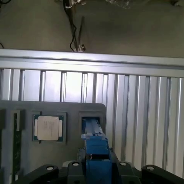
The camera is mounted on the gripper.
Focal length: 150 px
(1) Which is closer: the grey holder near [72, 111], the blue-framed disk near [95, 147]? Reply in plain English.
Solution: The blue-framed disk, I think.
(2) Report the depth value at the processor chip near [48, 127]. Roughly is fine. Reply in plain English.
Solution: 0.26 meters from the camera.
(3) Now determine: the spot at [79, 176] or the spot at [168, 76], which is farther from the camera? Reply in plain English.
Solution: That would be the spot at [168, 76].
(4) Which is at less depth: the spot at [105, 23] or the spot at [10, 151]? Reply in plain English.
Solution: The spot at [10, 151] is closer to the camera.
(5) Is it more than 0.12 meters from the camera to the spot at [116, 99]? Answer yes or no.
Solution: Yes
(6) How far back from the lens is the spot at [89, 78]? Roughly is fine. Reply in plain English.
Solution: Roughly 0.29 meters from the viewpoint.
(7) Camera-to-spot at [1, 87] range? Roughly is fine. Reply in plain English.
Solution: The camera is 0.28 meters from the spot at [1, 87].
